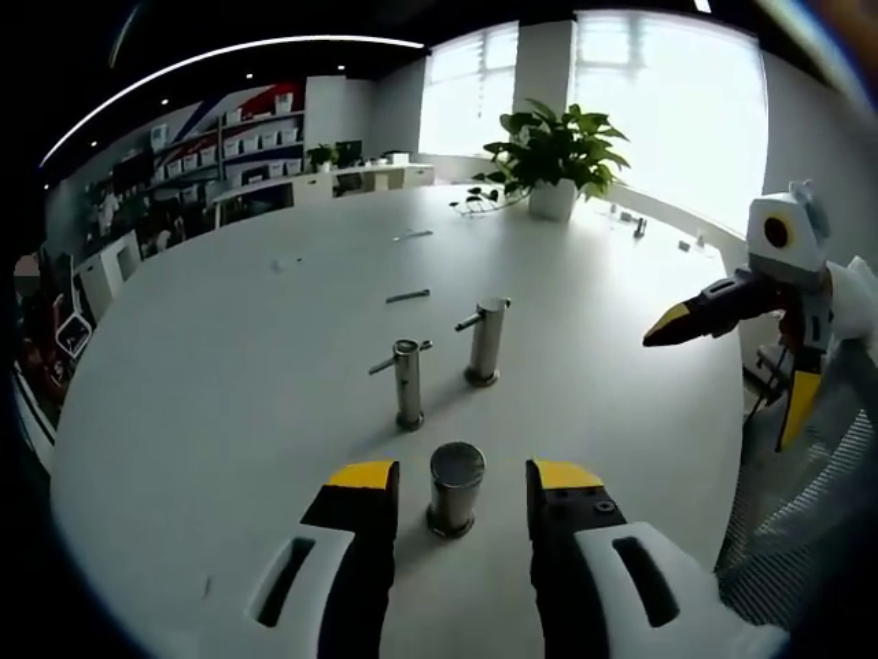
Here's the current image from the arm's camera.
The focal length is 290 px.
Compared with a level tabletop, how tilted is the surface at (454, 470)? about 2 deg
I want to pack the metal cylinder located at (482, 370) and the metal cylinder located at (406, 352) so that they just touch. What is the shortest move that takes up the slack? about 5.1 centimeters
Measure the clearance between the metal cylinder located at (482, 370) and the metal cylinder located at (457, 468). about 9.8 centimeters
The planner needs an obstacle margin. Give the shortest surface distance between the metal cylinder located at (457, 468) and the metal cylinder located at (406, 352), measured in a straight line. about 5.6 centimeters
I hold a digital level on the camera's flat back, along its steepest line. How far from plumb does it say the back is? about 35 deg
